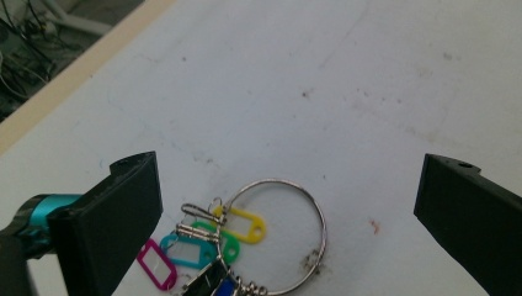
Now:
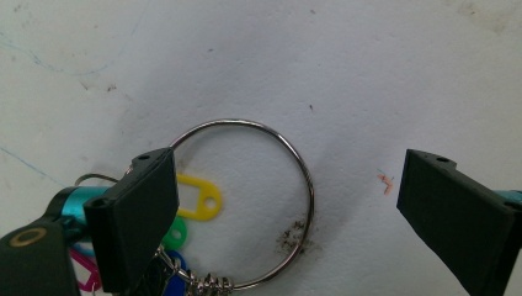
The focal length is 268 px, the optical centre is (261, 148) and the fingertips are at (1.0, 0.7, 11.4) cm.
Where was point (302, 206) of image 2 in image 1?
[318, 238]
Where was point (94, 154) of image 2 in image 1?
[190, 196]
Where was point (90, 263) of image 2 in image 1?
[169, 265]
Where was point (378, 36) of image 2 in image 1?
[362, 141]
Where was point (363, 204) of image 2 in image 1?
[360, 240]
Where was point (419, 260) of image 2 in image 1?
[407, 290]
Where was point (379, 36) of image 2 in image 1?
[363, 141]
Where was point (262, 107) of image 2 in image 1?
[295, 175]
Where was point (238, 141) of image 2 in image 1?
[279, 194]
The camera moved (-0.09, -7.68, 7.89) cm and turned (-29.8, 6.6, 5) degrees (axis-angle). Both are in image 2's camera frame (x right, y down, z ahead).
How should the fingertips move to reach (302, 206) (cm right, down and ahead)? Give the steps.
In image 1: (318, 238)
Lens distortion: small
With the camera's turn undone = (318, 238) rotated by (29.8, -6.6, -5) degrees = (286, 91)
Shift in y = 91 - 206 = -115 px
Pixels from centre = 91 - 148 = -57 px
Depth = (focal length * move down - pixels from centre * move ahead) / shift = (268 * (-7.68) - (-57) * 7.89) / (-115) = (-2058.24 - (-449.73)) / (-115) = -1608.51 / (-115) = 14.0 cm
Right of the camera = (x - centre x) * depth / focal length = (302 - 261) * 14.0 / 268 = 2.1 cm
Down from the camera = (y - centre y) * depth / focal length = (206 - 148) * 14.0 / 268 = 3.0 cm
From the fingertips = (right, down, depth) - fingertips = (2.1, 3.0, 14.0) - (1.0, 0.7, 11.4) = (1.1, 2.3, 2.6) cm
Is that point where the fingertips would close? no
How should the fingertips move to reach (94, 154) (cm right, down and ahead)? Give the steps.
In image 1: (190, 196)
Lens distortion: small
With the camera's turn undone = (190, 196) rotated by (29.8, -6.6, -5) degrees = (150, 60)
Shift in y = 60 - 154 = -94 px
Pixels from centre = 60 - 148 = -88 px
Depth = (focal length * move down - pixels from centre * move ahead) / shift = (268 * (-7.68) - (-88) * 7.89) / (-94) = (-2058.24 - (-694.32)) / (-94) = -1363.92 / (-94) = 14.5 cm
Right of the camera = (x - centre x) * depth / focal length = (94 - 261) * 14.5 / 268 = -9.0 cm
Down from the camera = (y - centre y) * depth / focal length = (154 - 148) * 14.5 / 268 = 0.3 cm
From the fingertips = (right, down, depth) - fingertips = (-9.0, 0.3, 14.5) - (1.0, 0.7, 11.4) = (-10.0, -0.4, 3.1) cm
Is that point where the fingertips would close? no
